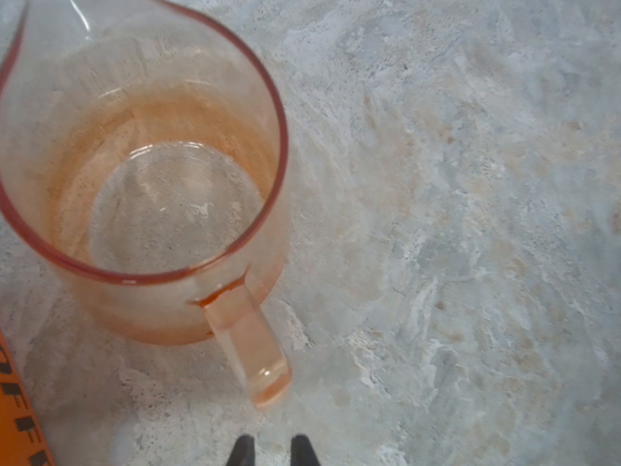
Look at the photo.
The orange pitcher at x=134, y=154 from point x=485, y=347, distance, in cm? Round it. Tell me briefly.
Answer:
roughly 21 cm
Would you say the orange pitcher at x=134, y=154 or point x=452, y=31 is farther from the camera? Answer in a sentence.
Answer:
Point x=452, y=31 is farther.
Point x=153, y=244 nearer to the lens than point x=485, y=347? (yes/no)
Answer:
yes
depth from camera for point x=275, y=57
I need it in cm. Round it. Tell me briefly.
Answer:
21 cm from the camera.
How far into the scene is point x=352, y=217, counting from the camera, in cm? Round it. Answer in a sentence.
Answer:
I'd say 19 cm.
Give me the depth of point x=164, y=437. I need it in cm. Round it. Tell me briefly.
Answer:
Roughly 14 cm from the viewpoint.
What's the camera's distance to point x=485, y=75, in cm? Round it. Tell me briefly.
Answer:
Depth: 24 cm.
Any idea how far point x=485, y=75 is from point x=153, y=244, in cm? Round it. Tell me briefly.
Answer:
Somewhere around 23 cm.
